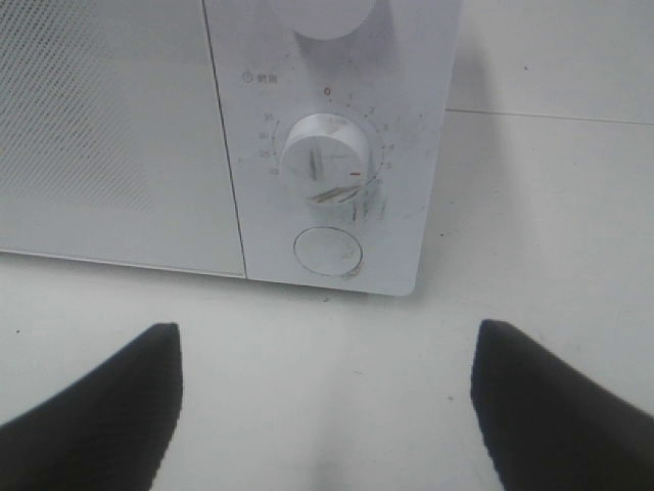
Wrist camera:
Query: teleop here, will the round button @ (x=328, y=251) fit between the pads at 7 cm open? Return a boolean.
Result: True
